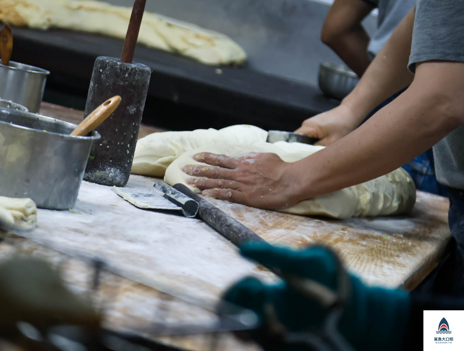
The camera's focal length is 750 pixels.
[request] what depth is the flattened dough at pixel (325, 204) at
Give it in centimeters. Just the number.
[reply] 139.1
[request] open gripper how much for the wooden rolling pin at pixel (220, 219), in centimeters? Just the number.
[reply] 2.9
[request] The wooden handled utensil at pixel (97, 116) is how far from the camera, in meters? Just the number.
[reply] 1.074
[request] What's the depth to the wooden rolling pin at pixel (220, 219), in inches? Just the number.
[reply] 45.0
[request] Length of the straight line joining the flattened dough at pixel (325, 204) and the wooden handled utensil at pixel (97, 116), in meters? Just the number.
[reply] 0.507
